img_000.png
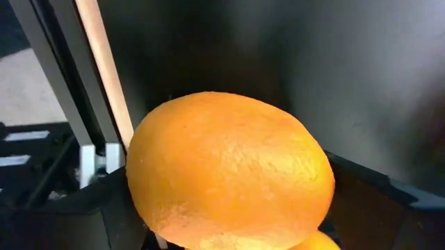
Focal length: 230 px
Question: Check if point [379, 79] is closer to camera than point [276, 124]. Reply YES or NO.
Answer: NO

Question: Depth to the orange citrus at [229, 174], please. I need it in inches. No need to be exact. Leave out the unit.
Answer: 3

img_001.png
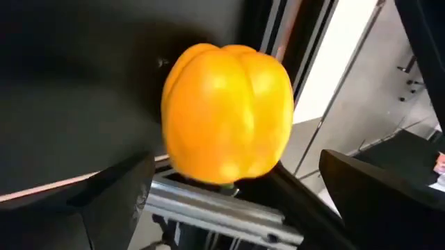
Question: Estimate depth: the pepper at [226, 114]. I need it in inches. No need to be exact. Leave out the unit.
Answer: 4

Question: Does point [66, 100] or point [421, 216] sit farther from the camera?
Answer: point [66, 100]

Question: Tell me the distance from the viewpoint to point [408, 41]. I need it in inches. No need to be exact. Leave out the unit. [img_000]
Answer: 4

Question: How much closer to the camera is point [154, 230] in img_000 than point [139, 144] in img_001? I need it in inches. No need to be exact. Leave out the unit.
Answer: 4

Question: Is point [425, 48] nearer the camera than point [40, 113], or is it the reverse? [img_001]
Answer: point [425, 48]

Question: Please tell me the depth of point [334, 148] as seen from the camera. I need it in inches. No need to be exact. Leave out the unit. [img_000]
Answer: 5

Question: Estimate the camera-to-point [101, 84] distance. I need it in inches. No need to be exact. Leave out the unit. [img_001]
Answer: 5

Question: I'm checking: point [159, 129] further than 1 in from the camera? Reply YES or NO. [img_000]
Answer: YES

